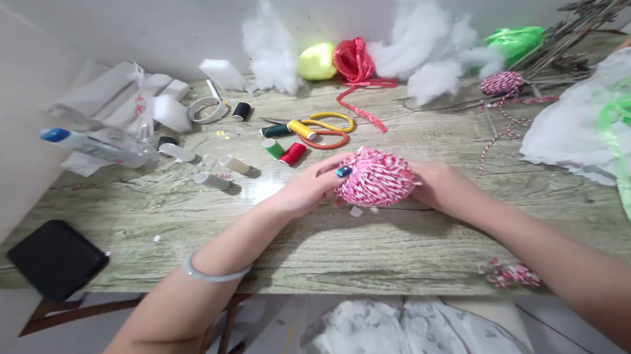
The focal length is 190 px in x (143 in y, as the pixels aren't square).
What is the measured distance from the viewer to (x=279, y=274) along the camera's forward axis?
258 millimetres

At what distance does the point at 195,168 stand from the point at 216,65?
28.9cm

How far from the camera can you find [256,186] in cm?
32.3

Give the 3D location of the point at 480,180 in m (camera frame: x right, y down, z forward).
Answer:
(0.237, 0.008, 0.250)

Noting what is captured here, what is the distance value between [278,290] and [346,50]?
51.8cm

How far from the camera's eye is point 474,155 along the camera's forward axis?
0.268m

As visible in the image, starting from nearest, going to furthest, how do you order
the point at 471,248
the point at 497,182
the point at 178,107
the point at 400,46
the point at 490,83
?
the point at 471,248 → the point at 497,182 → the point at 490,83 → the point at 400,46 → the point at 178,107

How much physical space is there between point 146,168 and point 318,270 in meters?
0.403

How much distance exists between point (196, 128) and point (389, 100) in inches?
16.30

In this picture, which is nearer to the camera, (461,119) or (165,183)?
(461,119)

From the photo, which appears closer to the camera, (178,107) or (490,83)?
(490,83)

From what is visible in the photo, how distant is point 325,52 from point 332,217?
425 millimetres

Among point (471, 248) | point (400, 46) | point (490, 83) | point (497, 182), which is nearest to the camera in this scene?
point (471, 248)

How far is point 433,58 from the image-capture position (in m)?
0.293

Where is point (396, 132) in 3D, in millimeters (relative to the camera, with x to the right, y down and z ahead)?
(144, -104, 313)

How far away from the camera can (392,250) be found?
0.786 feet

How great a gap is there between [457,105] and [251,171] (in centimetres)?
40.7

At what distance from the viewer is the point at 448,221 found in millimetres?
240

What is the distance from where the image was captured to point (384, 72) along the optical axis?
35.1 cm

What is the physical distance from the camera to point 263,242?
0.238 meters

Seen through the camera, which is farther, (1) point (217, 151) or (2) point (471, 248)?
(1) point (217, 151)

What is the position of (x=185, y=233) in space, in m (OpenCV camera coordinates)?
(-0.194, 0.112, 0.316)

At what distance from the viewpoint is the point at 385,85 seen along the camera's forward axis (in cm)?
35.9
